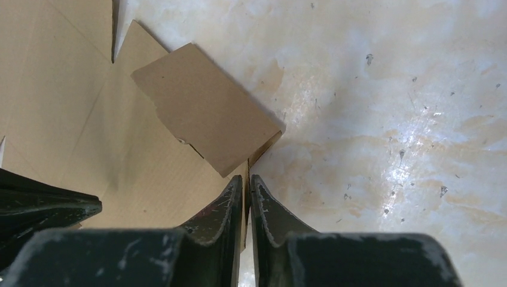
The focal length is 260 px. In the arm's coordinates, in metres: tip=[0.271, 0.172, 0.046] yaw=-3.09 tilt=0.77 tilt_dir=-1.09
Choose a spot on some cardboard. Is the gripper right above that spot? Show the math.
Cardboard: pixel (208, 113)
Going straight down, the gripper lands at: (265, 166)
Gap right in the picture ≈ -0.030 m
Gap up in the picture ≈ 0.038 m
Picture right, in the arm's axes = (cos(yaw), sin(yaw)) = (cos(-3.09), sin(-3.09)) = (-0.999, -0.052)
Picture up, in the arm's axes = (-sin(yaw), cos(yaw)) = (0.052, -0.999)
Move = gap right × picture right + gap up × picture up = -0.030 × (-0.999, -0.052) + 0.038 × (0.052, -0.999) = (0.032, -0.036) m
New position = tip + move = (0.271, 0.172) + (0.032, -0.036) = (0.303, 0.136) m
Length of the move = √(0.032² + (-0.036)²) = 0.048 m
Lined up (within 0.02 m)? 0.048 ≥ 0.02, so no
